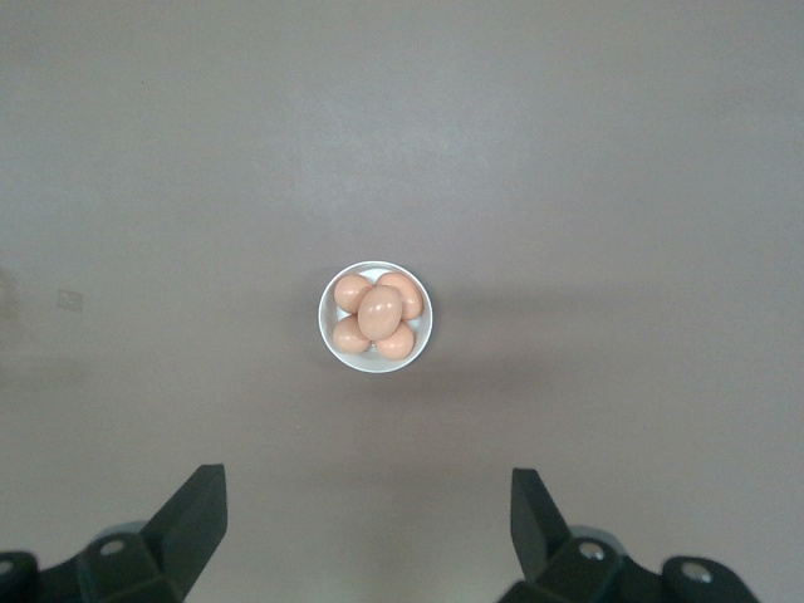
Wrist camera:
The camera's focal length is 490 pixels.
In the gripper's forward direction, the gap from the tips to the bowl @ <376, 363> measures three hundred fifty millimetres.
